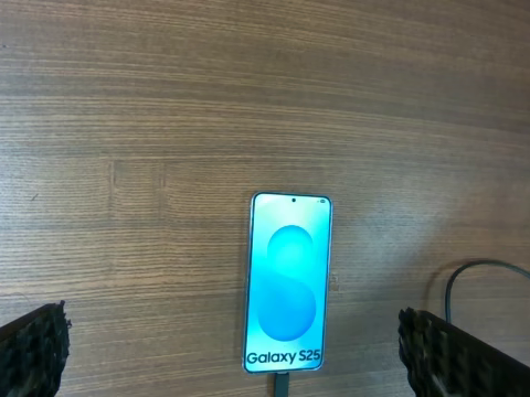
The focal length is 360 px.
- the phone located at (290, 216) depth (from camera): 29 cm
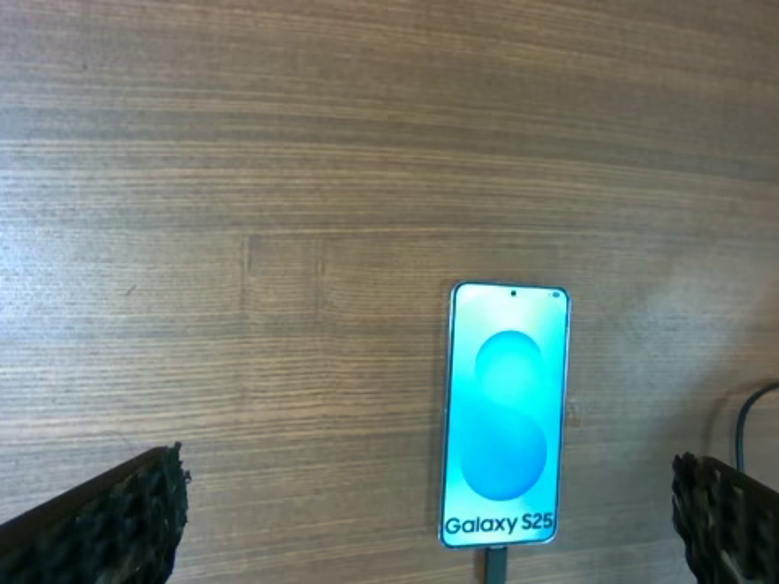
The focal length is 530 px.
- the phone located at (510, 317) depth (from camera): 29 cm
